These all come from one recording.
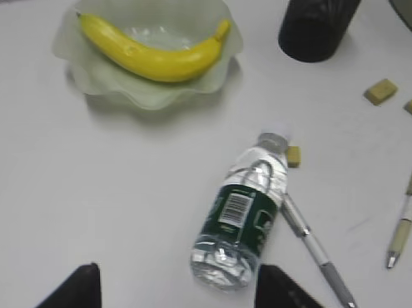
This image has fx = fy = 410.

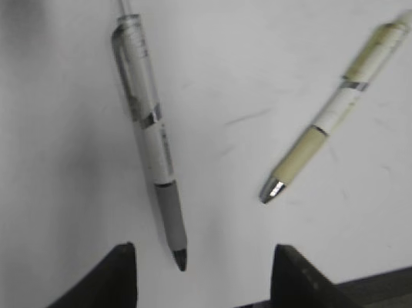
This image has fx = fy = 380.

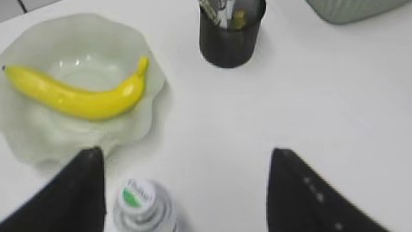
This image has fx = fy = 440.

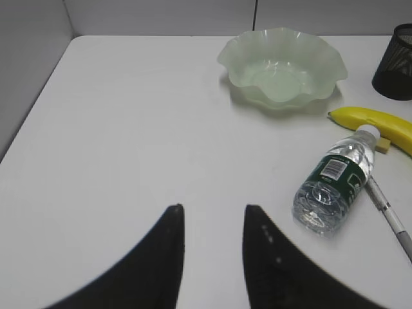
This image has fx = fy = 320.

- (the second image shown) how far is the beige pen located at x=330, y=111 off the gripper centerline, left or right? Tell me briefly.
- Approximately 3.1 inches right.
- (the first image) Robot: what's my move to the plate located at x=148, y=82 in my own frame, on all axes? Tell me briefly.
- 1.2 inches left, 0.4 inches up and 16.4 inches forward, gripper frame.
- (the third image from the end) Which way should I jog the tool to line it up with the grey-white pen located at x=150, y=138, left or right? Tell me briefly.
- Left, as far as I can tell.
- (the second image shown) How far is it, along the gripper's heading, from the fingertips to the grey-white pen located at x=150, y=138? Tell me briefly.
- 3.6 inches ahead.
